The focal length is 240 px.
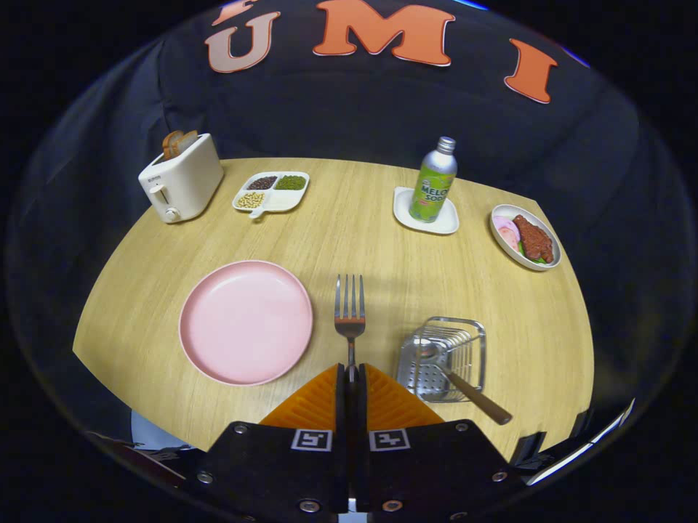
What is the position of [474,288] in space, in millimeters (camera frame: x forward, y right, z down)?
(355, 208, 49)

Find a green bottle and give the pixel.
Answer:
[432,181]

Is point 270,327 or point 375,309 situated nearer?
point 270,327

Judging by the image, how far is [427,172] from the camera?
1.137 ft

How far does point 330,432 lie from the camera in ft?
0.206

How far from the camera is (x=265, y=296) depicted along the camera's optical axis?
0.326m

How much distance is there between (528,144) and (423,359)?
0.702 metres

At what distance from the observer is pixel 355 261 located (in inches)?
14.96

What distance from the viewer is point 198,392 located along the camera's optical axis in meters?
0.227

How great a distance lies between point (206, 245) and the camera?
0.393 meters

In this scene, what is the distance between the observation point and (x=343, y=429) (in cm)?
7.0

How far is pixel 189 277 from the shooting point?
13.61 inches

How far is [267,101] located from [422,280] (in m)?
0.700

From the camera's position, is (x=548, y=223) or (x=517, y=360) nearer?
(x=517, y=360)

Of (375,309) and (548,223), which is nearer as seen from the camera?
(375,309)

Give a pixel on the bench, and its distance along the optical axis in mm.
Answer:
(346, 217), 447 mm

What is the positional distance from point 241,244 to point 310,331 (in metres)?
0.228

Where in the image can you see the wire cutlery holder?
[443, 356]

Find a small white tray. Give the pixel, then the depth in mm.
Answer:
(445, 221), 444 mm

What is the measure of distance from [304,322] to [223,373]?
138mm

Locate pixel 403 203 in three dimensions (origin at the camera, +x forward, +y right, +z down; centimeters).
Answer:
(47.2, 11.1, -14.0)

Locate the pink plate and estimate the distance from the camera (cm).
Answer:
(245, 322), 30.0 cm

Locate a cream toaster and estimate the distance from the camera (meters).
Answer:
(181, 183), 0.355 meters
